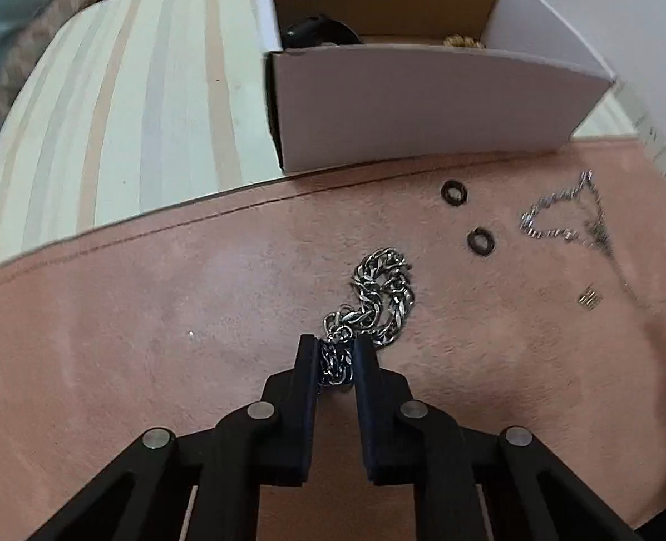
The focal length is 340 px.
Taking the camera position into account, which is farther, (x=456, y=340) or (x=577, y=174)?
(x=577, y=174)

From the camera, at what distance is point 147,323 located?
131mm

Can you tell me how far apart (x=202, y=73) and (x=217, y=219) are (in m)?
0.114

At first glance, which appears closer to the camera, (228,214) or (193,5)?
(228,214)

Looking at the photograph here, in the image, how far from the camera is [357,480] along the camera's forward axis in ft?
0.383

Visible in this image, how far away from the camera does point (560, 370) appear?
0.135 meters

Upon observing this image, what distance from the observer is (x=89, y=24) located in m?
0.213

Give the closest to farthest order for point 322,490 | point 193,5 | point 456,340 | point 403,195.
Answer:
1. point 322,490
2. point 456,340
3. point 403,195
4. point 193,5

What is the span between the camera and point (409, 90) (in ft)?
0.387

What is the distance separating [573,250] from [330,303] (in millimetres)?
139

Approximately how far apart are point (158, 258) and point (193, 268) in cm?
1.9

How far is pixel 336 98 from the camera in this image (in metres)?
0.117

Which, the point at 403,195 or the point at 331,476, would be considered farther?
the point at 403,195

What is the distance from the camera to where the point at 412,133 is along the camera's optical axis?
5.79 inches

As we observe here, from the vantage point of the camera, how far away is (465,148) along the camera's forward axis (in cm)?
16.5

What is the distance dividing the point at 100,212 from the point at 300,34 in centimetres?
14.5

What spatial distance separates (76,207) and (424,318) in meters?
0.188

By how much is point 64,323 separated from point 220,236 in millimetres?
93

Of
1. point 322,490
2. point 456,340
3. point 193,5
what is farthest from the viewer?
point 193,5

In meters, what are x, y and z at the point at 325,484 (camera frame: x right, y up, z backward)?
(-0.003, -0.084, -0.116)

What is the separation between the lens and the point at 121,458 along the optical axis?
58mm

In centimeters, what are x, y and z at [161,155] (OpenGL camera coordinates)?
(-9.3, 6.1, -16.0)

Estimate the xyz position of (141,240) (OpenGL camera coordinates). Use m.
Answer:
(-0.091, 0.013, -0.144)
